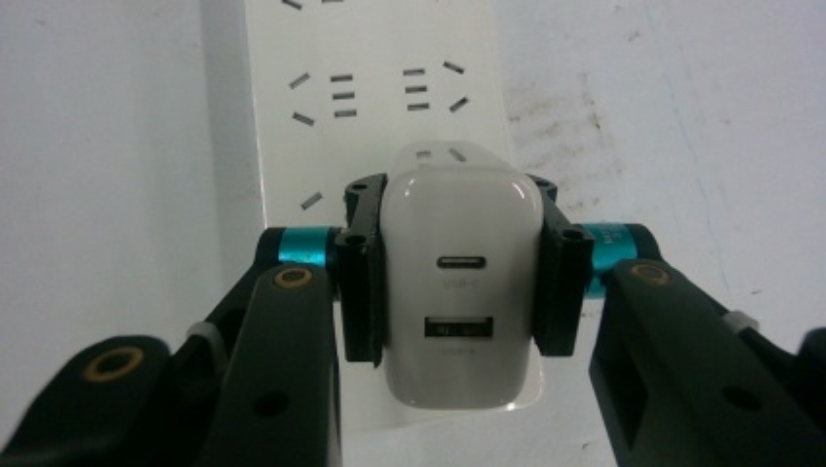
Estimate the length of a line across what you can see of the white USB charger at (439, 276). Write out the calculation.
Real size ≈ 3.1 cm
Edge pixels: (386, 276), (534, 276)
Apparent size = 534 - 386 = 148 px
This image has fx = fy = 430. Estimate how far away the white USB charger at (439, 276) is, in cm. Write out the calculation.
Depth = focal length · real size / apparent size = 430 · 3.1 / 148 = 9.0 cm
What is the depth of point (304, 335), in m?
0.062
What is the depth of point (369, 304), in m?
0.085
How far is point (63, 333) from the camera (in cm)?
15.7
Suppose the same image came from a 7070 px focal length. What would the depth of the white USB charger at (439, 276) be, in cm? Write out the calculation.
Depth = focal length · real size / apparent size = 7070 · 3.1 / 148 = 148.1 cm
